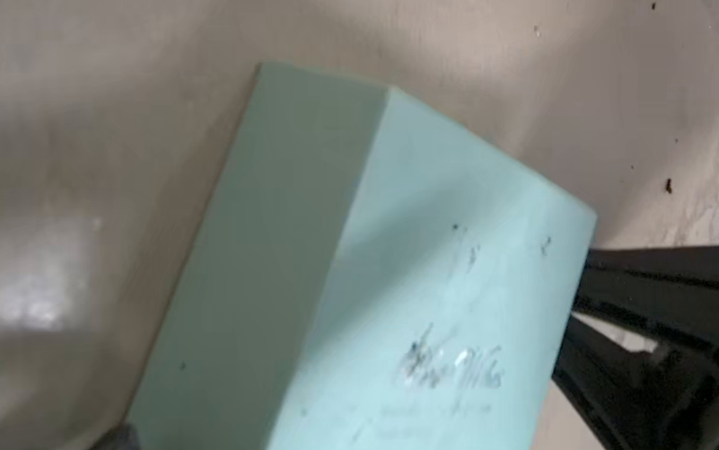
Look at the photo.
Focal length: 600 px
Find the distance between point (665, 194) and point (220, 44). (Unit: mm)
242
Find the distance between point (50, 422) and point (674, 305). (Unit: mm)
148
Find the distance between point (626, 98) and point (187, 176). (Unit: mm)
176
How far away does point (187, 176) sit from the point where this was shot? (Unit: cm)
10.8
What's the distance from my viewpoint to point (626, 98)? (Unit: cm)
21.8
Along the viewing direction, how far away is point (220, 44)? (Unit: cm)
10.3
